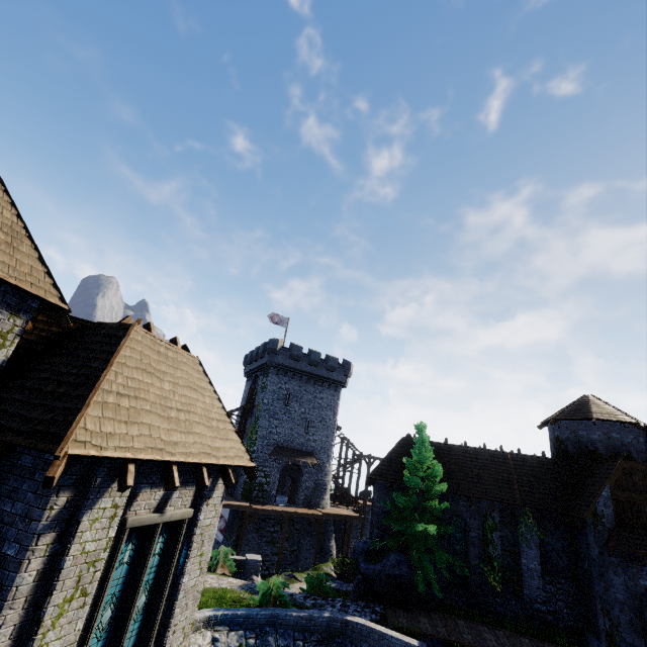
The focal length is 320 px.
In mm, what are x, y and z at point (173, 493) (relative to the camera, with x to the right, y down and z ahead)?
(-3970, 4505, 8555)

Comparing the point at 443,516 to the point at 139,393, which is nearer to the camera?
the point at 139,393

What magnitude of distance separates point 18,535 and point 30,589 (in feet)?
3.00

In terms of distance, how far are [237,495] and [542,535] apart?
26.6 metres

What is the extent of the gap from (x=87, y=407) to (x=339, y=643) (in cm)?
1421

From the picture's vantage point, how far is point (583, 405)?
23.2 m

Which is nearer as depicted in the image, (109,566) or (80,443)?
(80,443)

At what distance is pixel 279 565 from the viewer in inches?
1172

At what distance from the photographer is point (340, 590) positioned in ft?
73.6

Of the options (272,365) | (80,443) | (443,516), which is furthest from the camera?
(272,365)

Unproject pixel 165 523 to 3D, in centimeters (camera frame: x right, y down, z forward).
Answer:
(-411, 519, 841)

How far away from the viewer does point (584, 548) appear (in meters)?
18.2

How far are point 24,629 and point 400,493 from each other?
62.4ft

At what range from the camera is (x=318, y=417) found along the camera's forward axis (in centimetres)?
3872

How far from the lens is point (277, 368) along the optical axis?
3769 cm

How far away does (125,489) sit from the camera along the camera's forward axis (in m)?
6.52

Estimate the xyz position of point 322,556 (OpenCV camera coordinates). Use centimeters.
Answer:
(-5, 2415, 3353)

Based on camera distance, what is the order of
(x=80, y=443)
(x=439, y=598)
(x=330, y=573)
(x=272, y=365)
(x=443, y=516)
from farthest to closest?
(x=272, y=365) → (x=330, y=573) → (x=443, y=516) → (x=439, y=598) → (x=80, y=443)

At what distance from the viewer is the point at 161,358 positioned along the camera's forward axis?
946cm

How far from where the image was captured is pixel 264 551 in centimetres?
3119

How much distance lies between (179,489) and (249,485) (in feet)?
89.5

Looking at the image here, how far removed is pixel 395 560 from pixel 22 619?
57.7 ft

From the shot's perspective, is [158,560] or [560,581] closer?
[158,560]
